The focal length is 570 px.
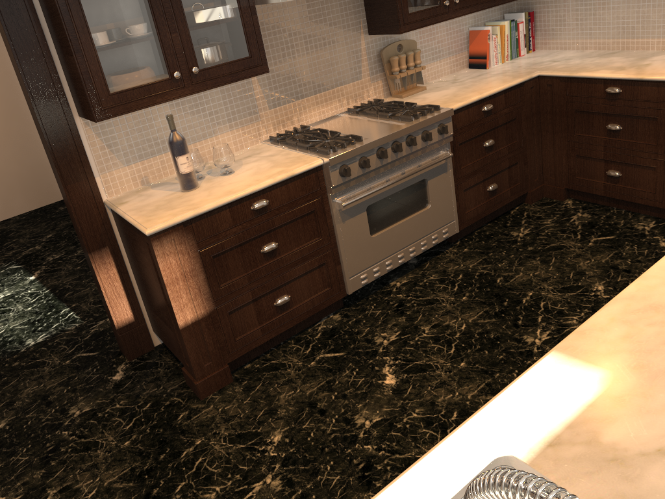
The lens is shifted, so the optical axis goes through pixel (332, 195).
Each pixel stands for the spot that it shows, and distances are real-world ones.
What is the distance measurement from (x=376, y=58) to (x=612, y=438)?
119 inches

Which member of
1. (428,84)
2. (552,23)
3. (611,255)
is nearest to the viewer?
(611,255)

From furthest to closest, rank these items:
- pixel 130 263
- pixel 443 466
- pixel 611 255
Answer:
pixel 611 255 → pixel 130 263 → pixel 443 466

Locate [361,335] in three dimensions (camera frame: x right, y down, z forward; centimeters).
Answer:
(15, 73, 299)

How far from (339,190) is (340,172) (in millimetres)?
102

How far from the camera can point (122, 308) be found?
3059mm

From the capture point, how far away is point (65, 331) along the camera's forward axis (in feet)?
11.7

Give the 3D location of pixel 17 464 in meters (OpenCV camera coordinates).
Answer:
(-1.40, 1.20, 2.55)

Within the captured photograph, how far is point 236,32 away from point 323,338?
5.34 ft

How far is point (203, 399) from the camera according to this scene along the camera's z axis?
2.74 meters

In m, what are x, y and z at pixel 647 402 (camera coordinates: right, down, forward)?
(0.61, 0.40, 1.11)

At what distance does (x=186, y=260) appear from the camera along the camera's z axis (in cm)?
255

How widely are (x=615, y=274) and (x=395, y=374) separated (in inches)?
53.7

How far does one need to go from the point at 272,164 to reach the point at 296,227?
0.35 m

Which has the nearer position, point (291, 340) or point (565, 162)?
point (291, 340)

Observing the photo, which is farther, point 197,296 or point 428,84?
point 428,84

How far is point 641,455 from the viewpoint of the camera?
3.31 ft

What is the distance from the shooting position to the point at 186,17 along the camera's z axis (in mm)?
2660

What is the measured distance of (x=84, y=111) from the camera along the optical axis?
2607 mm

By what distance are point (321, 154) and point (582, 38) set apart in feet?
7.82

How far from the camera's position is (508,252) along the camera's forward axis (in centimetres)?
350

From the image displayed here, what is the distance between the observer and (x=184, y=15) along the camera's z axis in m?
2.65

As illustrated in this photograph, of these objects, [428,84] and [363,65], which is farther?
[428,84]
